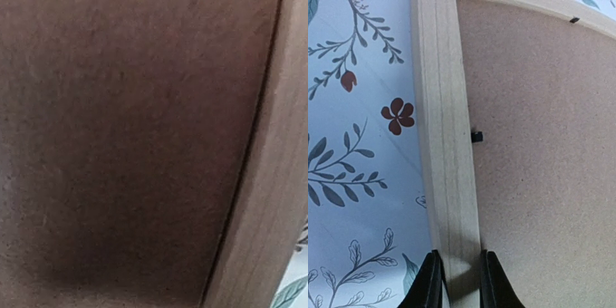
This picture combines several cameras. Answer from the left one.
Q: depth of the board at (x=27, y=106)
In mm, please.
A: 78
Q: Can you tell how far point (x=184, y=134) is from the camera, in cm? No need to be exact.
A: 8
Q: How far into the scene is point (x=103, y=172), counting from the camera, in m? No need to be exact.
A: 0.08
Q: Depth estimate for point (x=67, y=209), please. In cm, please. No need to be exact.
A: 9
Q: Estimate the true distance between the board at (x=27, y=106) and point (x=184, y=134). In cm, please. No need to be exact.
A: 3
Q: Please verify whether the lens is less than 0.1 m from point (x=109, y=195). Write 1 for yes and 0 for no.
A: 1
